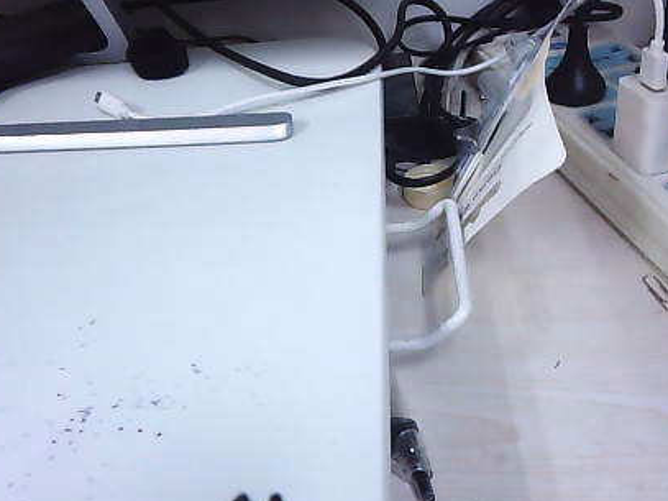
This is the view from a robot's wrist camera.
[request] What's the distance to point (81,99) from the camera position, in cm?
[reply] Roughly 45.7 cm.
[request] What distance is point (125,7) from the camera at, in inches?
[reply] I'd say 19.8 in.
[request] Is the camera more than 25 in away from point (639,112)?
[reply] no
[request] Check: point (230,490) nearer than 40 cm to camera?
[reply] yes
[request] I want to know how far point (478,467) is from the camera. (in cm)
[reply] Estimated at 27.6 cm.
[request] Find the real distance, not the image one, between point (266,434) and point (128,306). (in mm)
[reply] Looks like 89 mm.
